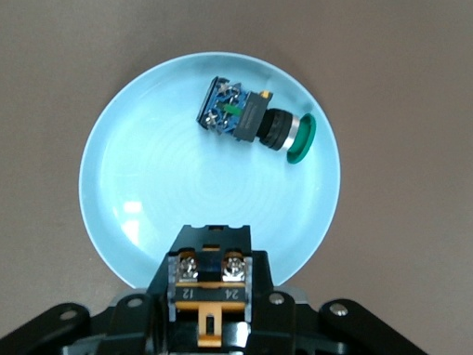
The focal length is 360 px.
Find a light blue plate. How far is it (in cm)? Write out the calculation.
Location: (158, 174)
Edges: (80, 171), (339, 166)
Apparent size = sqrt((339 - 80)^2 + (171 - 166)^2) = 259 px
Real size: about 18.1 cm
Distance from the camera = focal length * real size / apparent size = 360 * 18.1 / 259 = 25.2 cm
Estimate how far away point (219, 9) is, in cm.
25.5
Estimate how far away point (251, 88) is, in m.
0.258
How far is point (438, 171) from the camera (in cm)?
31.0
